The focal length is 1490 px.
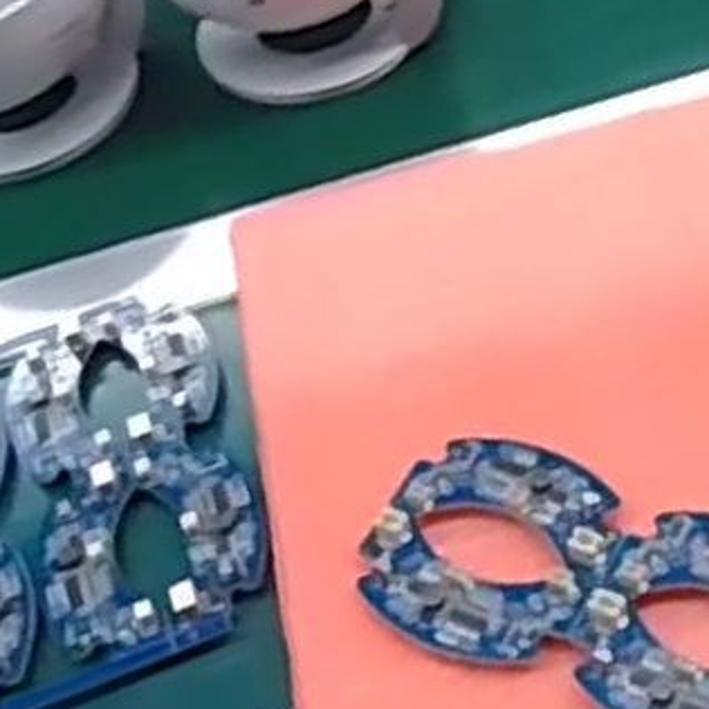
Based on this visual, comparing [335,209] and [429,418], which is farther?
[335,209]

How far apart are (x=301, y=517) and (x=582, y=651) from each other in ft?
0.30

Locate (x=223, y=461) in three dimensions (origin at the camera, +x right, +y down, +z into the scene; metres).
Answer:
(-0.039, 0.032, 0.456)

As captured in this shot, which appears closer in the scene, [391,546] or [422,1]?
[391,546]

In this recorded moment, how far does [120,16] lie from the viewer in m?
0.61

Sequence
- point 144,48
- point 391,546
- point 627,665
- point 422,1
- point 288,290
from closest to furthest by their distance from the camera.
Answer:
point 627,665
point 391,546
point 288,290
point 422,1
point 144,48

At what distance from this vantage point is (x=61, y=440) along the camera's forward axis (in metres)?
0.48

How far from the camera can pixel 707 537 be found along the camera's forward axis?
15.35 inches

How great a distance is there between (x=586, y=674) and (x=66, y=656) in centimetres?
15.0

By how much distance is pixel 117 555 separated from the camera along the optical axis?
1.459 feet

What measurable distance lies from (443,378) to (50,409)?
131 mm

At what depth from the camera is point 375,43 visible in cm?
57.9

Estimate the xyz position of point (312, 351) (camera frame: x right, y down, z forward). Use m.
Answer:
(-0.013, -0.001, 0.462)

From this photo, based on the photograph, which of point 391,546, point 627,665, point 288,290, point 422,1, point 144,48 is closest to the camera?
point 627,665

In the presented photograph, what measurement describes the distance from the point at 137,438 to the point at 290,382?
5.1 centimetres

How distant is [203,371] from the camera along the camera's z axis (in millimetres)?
482

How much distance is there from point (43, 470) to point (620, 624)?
19.3 centimetres

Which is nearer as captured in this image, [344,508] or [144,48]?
[344,508]

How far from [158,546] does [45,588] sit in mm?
34

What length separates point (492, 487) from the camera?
0.41 meters

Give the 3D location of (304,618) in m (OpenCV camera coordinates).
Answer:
(-0.013, 0.071, 0.406)

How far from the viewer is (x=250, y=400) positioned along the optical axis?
469 mm

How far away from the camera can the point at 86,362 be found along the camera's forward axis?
1.641 feet
